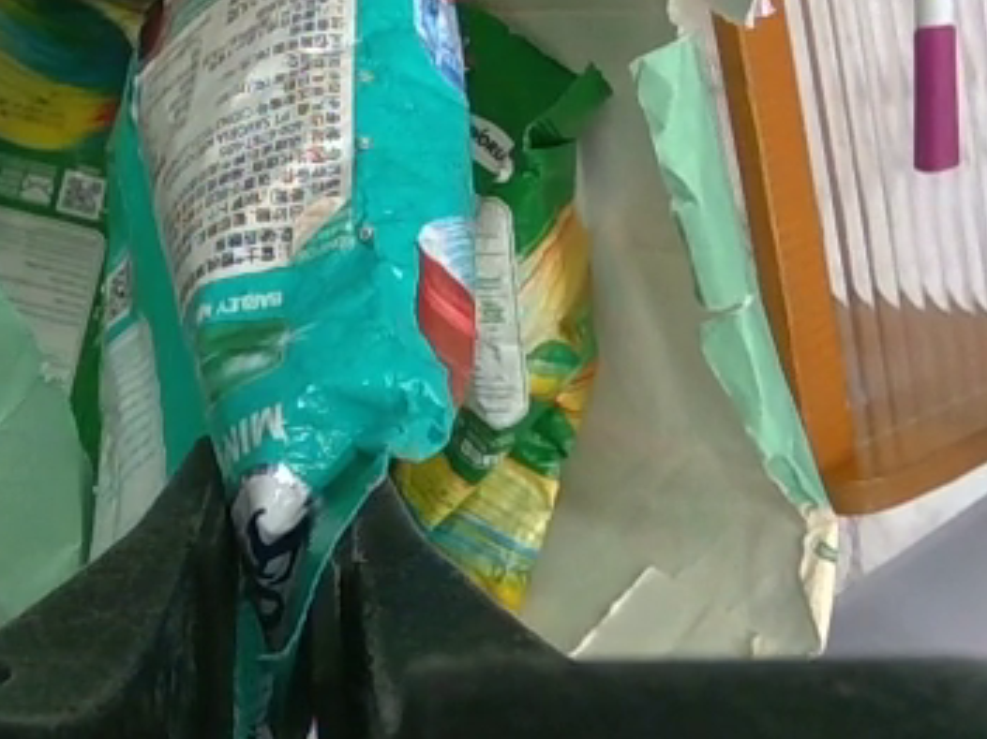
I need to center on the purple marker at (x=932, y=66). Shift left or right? For the purple marker at (x=932, y=66), it's right.
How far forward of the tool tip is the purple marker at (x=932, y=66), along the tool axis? Close to 6.9 inches.
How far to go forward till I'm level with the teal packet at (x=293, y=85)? 1.2 inches along the approach axis.
